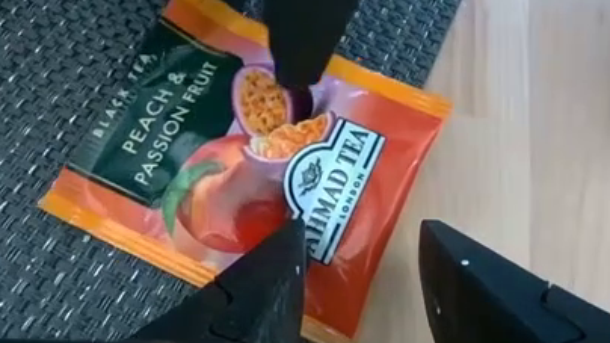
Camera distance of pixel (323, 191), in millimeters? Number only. 117
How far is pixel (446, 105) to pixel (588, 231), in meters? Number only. 0.050
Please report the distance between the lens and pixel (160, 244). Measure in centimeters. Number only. 11.3
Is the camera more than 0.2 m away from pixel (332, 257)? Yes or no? No
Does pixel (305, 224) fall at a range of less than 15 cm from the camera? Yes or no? Yes
